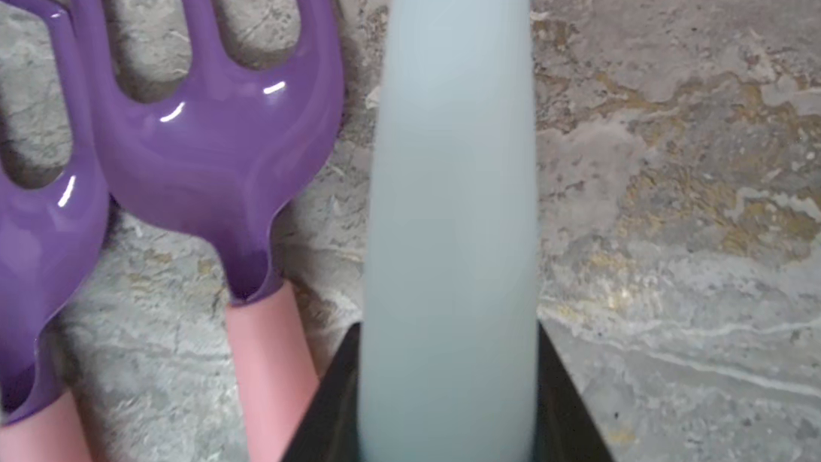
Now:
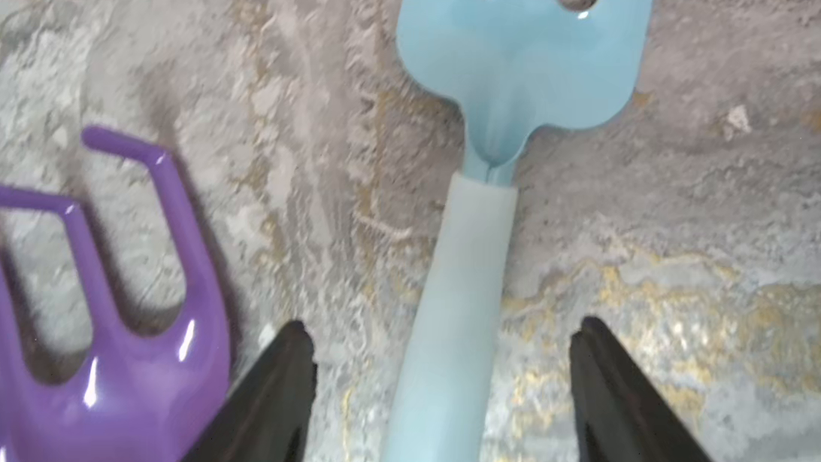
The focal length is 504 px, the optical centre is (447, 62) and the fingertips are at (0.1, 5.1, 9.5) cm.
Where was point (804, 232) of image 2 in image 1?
out of view
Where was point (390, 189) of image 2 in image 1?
out of view
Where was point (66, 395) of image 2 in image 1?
[152, 110]
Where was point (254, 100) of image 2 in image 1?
out of view
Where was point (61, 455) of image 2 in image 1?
[145, 168]
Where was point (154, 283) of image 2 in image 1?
[260, 23]
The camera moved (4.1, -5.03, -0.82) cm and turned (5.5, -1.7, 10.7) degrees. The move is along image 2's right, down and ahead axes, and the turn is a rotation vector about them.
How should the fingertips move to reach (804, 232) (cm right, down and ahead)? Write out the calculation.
Same point in image 1: out of view, so can't triangulate
Depth ~ 13.4 cm
Right of the camera ~ 9.6 cm
Down from the camera ~ 4.2 cm
Offset = (right, down, depth) - fingertips = (9.6, 4.2, 13.4) - (0.1, 5.1, 9.5) = (9.5, -0.9, 3.9) cm
Between the fingers? no
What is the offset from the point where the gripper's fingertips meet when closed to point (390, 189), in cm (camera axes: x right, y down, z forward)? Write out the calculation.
Same point in image 1: out of view, so can't triangulate
Depth ~ 14.8 cm
Right of the camera ~ -1.7 cm
Down from the camera ~ 3.5 cm
Offset = (right, down, depth) - fingertips = (-1.7, 3.5, 14.8) - (0.1, 5.1, 9.5) = (-1.8, -1.6, 5.3) cm
Between the fingers? no
